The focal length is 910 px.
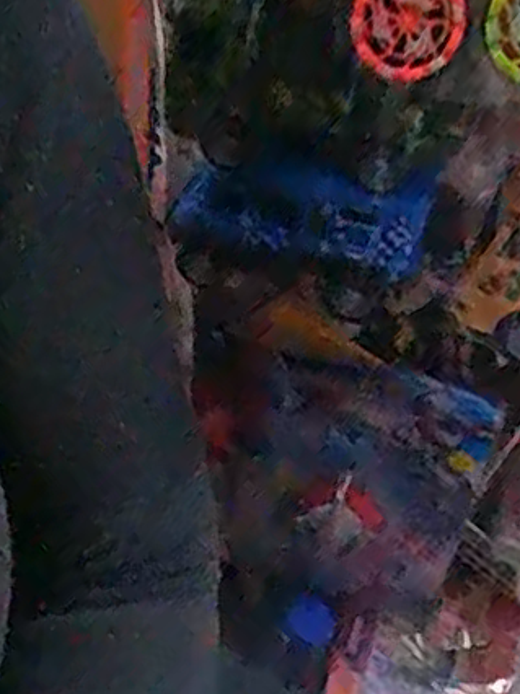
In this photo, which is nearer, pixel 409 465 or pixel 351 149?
pixel 351 149

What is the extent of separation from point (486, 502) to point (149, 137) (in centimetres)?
38.9

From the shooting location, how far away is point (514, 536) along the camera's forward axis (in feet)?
2.263

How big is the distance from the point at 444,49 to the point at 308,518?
369mm

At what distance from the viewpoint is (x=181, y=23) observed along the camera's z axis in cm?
44.1

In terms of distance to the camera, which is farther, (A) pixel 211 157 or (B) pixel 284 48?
(A) pixel 211 157

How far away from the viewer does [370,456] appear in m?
0.613

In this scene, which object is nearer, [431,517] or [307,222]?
[307,222]

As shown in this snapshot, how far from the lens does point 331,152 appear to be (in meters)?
0.411

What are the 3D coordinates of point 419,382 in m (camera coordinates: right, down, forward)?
(0.096, 0.021, 0.556)

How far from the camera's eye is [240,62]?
16.54 inches

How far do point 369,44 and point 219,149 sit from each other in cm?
11.4

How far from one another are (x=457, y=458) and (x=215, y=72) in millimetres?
290

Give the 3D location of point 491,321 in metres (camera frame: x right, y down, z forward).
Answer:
(0.120, -0.013, 0.483)

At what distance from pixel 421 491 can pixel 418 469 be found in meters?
0.016

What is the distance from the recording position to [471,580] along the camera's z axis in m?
0.730

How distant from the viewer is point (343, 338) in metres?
0.531

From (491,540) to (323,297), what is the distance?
0.988 feet

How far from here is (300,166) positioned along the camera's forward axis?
0.427m

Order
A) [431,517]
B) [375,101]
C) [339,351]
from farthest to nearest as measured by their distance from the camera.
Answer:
1. [431,517]
2. [339,351]
3. [375,101]

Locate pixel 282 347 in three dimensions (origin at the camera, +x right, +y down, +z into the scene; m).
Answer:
(0.013, 0.001, 0.541)

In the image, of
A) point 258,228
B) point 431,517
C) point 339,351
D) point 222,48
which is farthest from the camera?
point 431,517

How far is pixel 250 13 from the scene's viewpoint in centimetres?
40.5
